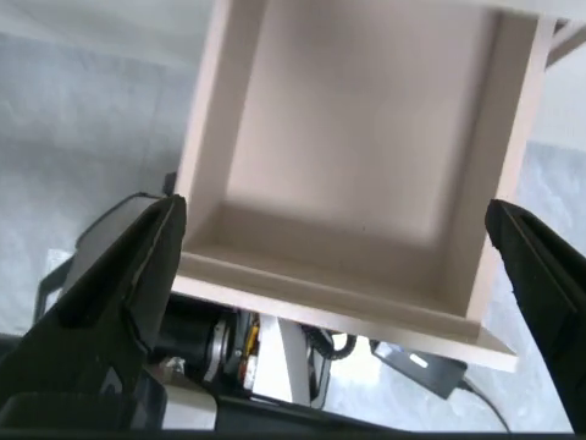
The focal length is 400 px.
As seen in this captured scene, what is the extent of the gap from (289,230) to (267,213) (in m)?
0.041

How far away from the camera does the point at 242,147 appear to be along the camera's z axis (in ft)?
1.911

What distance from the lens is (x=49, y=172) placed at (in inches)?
39.36

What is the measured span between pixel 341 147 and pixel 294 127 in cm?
7.3

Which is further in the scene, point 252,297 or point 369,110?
point 369,110

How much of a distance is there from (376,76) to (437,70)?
0.286 ft

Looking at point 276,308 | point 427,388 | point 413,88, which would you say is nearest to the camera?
point 276,308

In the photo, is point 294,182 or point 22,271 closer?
point 294,182

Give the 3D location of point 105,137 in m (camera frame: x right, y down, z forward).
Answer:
(-0.450, -0.199, 0.975)

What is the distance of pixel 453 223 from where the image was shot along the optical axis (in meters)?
0.552

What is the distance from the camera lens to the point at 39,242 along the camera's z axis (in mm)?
1023

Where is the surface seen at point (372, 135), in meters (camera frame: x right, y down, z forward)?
(0.116, -0.123, 0.576)

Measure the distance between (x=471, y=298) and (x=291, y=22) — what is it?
443 mm

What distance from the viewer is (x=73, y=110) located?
98.4 cm

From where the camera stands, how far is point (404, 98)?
22.39 inches

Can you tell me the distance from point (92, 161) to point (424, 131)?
79.2 centimetres

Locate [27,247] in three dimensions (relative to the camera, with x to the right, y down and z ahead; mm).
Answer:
(-669, 69, 1029)

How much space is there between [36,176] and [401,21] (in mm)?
921

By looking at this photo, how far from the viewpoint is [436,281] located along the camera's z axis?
0.562 metres

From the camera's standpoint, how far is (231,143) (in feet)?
1.824

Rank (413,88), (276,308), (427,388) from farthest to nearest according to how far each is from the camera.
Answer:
(427,388)
(413,88)
(276,308)

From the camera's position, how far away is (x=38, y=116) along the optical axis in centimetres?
99.6

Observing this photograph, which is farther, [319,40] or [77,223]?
[77,223]
